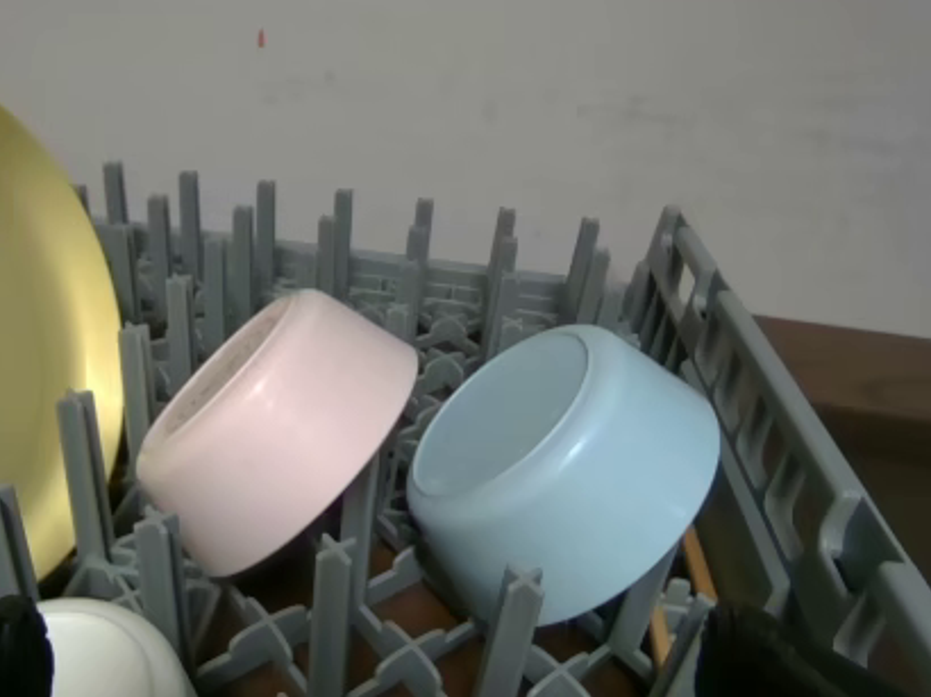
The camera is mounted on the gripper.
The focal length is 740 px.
To be in line with the light blue bowl at [564, 471], the fingertips should slide 6.2 cm to the right.
To be level with the light blue bowl at [564, 471], the gripper must still advance 12.1 cm.
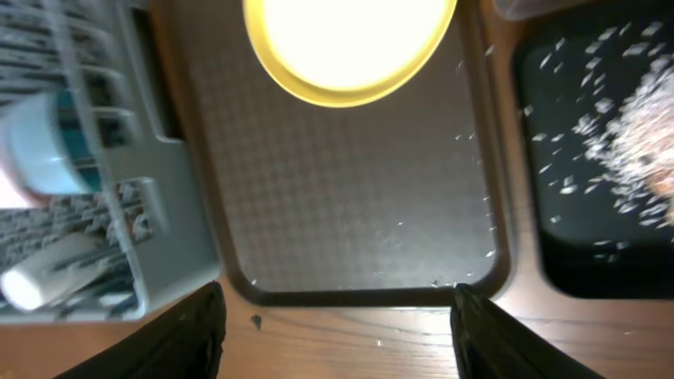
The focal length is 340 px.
To be in line with the black tray at [609, 272], the fingertips should slide 20.6 cm to the right.
To be level with the black tray at [609, 272], the gripper must still advance 13.5 cm.
